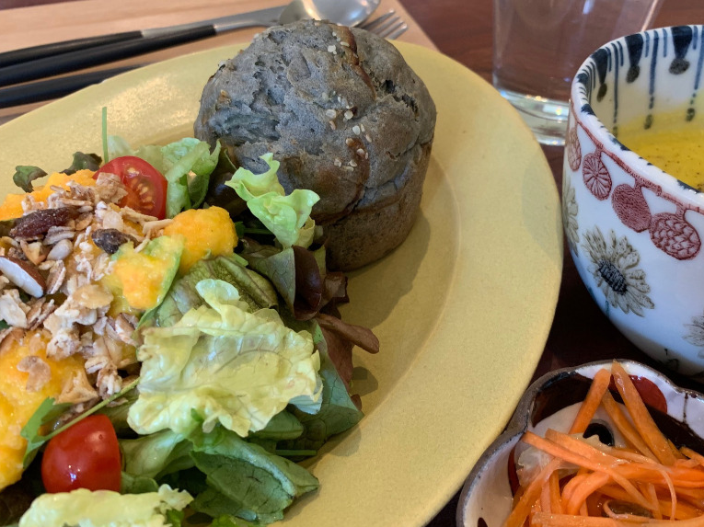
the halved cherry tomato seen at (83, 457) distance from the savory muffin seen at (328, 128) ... 12 centimeters.
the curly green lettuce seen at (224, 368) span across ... 5 centimeters.
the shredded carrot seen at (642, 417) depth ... 20 centimeters.
